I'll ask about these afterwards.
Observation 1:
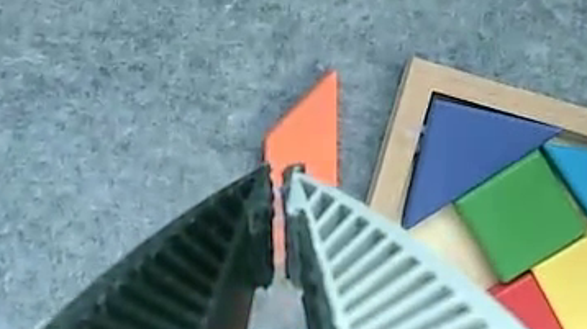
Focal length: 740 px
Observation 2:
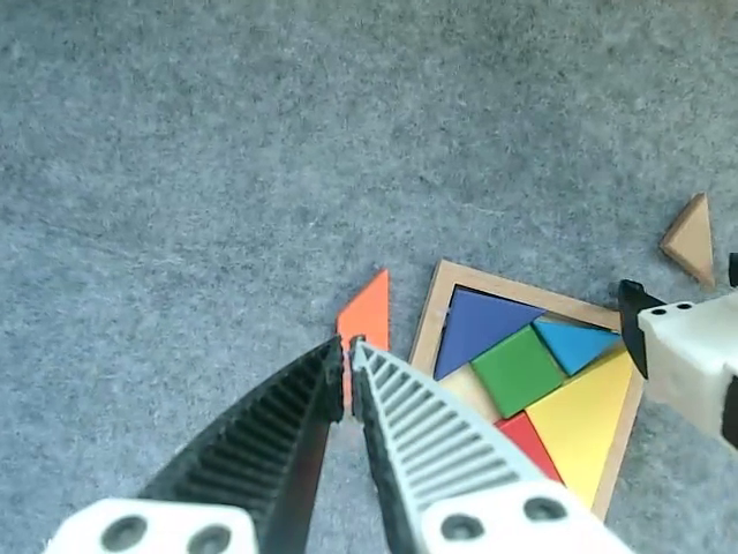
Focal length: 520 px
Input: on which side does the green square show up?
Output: right
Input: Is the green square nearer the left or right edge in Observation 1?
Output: right
